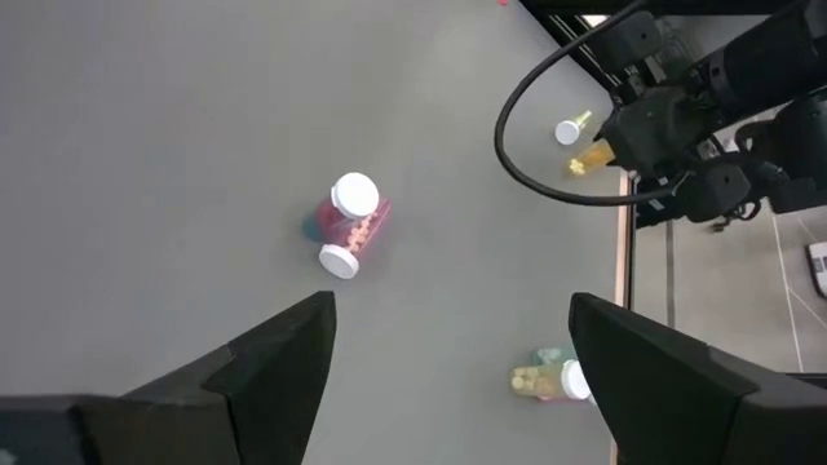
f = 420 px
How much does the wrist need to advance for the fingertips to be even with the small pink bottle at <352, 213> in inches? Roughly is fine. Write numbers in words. Five inches.
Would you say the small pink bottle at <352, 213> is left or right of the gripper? Left.
